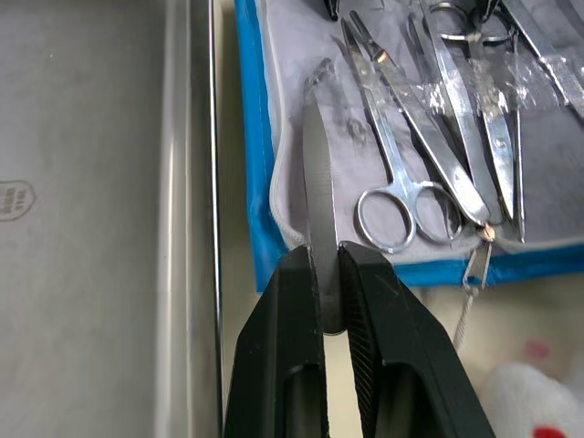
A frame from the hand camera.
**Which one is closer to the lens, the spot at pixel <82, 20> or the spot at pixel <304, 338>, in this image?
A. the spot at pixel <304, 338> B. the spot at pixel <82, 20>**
A. the spot at pixel <304, 338>

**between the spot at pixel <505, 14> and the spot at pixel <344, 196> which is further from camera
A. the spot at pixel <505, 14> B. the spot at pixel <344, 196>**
A. the spot at pixel <505, 14>

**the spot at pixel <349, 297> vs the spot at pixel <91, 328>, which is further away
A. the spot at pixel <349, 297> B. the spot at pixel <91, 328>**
B. the spot at pixel <91, 328>

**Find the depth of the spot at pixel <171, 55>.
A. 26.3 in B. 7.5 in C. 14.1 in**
B. 7.5 in

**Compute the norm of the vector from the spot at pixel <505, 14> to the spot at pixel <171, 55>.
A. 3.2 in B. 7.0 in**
B. 7.0 in

